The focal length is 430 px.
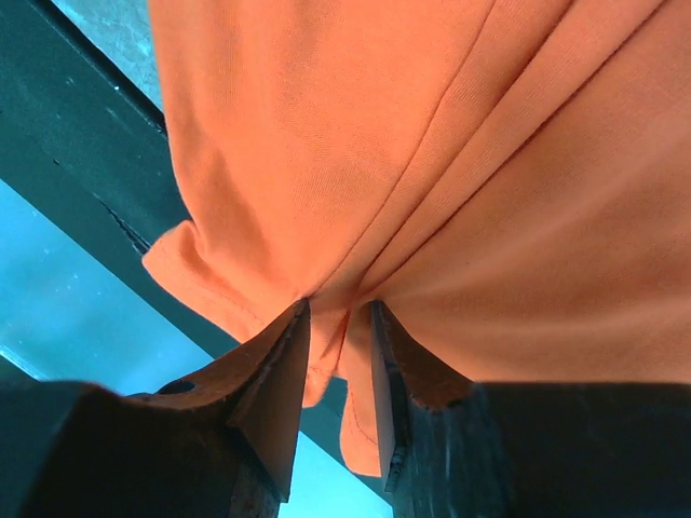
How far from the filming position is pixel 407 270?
133mm

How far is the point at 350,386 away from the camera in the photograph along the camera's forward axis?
0.594ft

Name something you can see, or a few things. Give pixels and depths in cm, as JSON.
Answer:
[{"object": "orange cloth", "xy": [454, 162], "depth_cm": 11.2}]

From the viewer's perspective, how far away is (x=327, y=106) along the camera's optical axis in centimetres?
11.8

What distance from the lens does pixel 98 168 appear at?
0.603 feet

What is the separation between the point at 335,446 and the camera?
271 millimetres

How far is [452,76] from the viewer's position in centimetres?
10.2

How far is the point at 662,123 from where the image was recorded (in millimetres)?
90

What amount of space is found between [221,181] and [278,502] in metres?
0.103

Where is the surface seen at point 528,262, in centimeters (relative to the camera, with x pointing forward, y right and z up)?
(12.0, 5.0, -0.2)

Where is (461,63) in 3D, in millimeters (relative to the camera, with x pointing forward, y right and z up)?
(100, 25, 46)

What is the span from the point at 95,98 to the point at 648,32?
17.4 centimetres

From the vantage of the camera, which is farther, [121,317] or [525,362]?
[121,317]

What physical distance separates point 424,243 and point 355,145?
0.116ft

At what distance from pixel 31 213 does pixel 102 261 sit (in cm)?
4.8

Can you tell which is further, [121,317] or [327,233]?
[121,317]

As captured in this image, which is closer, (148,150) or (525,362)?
(525,362)

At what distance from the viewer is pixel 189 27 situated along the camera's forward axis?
0.123 m
